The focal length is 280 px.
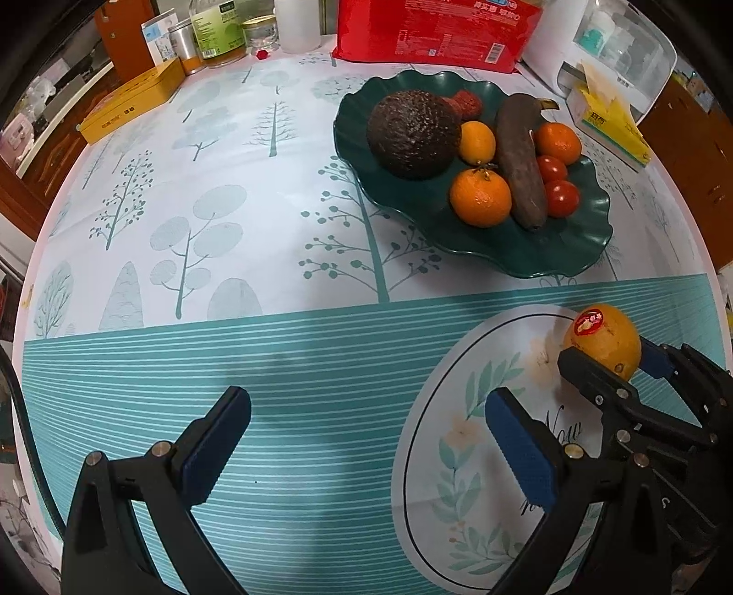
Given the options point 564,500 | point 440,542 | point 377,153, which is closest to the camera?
point 564,500

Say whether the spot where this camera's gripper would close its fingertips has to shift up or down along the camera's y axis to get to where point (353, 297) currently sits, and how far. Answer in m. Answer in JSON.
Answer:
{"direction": "up", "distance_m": 0.042}

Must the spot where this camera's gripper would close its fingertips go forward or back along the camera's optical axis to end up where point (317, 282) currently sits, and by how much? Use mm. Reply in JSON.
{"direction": "forward", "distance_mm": 27}

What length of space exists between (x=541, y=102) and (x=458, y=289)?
0.202 m

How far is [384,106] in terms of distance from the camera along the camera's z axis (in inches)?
5.37

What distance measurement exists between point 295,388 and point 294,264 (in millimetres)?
71

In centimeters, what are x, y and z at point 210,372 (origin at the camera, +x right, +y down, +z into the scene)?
(-8.7, 3.5, 13.9)

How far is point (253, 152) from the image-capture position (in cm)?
19.2

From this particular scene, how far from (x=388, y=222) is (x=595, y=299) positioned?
169mm

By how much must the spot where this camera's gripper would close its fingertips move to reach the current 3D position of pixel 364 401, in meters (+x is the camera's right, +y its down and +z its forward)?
(0.000, 0.012, 0.008)

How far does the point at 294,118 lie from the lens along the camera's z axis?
8.21 inches

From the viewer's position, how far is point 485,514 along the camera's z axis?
11.8cm

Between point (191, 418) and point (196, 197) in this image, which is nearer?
point (191, 418)

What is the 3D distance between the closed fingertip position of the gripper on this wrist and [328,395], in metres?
0.022

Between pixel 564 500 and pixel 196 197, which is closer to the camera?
pixel 564 500

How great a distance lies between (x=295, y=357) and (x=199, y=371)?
2.33 inches

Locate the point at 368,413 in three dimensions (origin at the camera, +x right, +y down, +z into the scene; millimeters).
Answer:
(2, 53, 137)

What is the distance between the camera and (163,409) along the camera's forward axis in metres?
0.130

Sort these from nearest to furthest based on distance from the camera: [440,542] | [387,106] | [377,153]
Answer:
1. [440,542]
2. [387,106]
3. [377,153]

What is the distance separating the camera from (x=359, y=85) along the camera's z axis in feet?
0.761

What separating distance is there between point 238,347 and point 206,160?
0.559 feet

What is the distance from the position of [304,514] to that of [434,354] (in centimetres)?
11.3

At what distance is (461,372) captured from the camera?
14.5cm

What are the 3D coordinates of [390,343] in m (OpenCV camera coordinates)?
(0.013, 0.018, 0.148)

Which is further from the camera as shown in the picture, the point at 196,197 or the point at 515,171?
the point at 196,197

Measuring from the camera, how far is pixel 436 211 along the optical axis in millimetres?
167

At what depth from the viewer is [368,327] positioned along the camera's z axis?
151 mm
